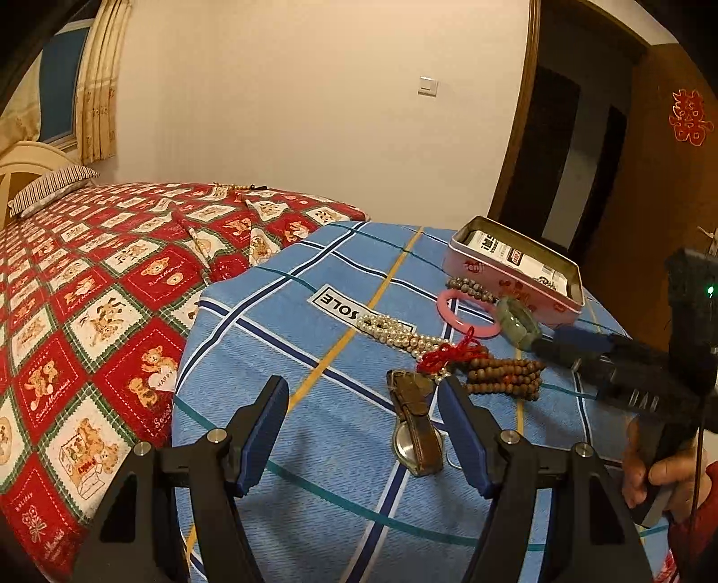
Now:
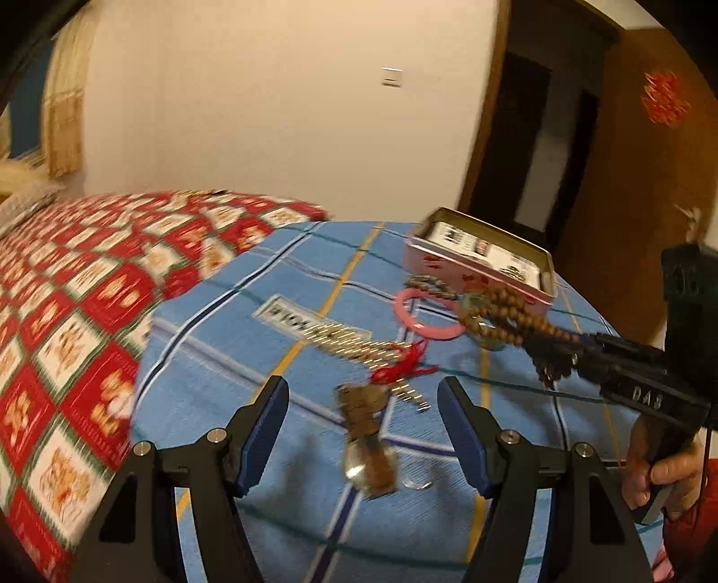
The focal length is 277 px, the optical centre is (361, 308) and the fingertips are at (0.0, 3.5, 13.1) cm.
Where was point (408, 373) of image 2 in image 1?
[451, 365]
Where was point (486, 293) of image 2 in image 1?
[519, 298]
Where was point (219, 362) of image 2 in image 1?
[273, 342]
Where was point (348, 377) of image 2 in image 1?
[398, 365]
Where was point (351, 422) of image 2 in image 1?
[401, 404]
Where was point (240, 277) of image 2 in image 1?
[293, 265]
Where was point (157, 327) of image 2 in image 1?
[207, 306]
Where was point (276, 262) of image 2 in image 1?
[325, 255]
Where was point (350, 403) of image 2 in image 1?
[400, 387]
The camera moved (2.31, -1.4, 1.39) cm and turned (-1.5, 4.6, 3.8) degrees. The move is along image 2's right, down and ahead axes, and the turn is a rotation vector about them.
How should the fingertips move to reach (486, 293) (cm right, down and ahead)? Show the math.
Match in image 1: (519, 298)
Lens distortion: too large to triangulate
Depth: about 30.6 cm
Right of the camera: about 14.9 cm
Down from the camera: about -1.8 cm
Offset = (right, down, depth) - fingertips = (14.9, -1.8, 30.6) - (0.0, 3.5, 13.1) = (14.9, -5.3, 17.5) cm
Would closing now pinch that exact spot? no
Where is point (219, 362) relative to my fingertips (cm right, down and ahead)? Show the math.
Match in image 1: (273, 342)
Lens distortion: too large to triangulate
Depth: about 17.5 cm
Right of the camera: about -10.1 cm
Down from the camera: about 3.8 cm
Offset = (right, down, depth) - fingertips = (-10.1, 3.8, 17.5) - (0.0, 3.5, 13.1) = (-10.1, 0.3, 4.4) cm
Would closing now pinch that exact spot? no
